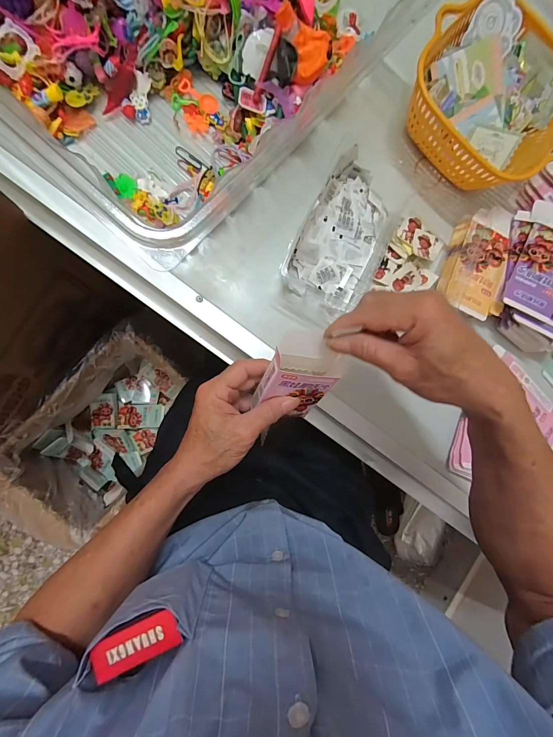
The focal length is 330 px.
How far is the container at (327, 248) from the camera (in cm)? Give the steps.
Opposite edges: (366, 170), (292, 308)
Actual size ~ 18.7 cm
Size in the image = sqrt((366 - 292)**2 + (308 - 170)**2) = 157 px
Distance = focal length * actual size / size in the image = 330 * 18.7 / 157 = 39.3 cm
